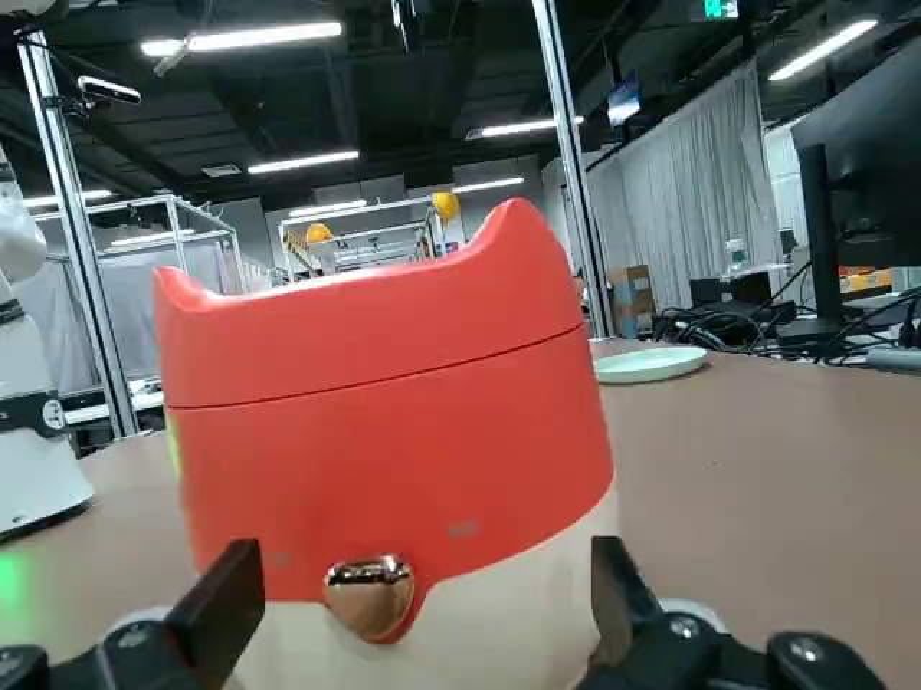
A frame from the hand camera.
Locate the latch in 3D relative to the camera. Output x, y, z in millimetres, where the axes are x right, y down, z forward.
(-26, 69, 156)
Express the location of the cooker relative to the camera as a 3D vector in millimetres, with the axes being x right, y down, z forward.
(-12, 41, 160)
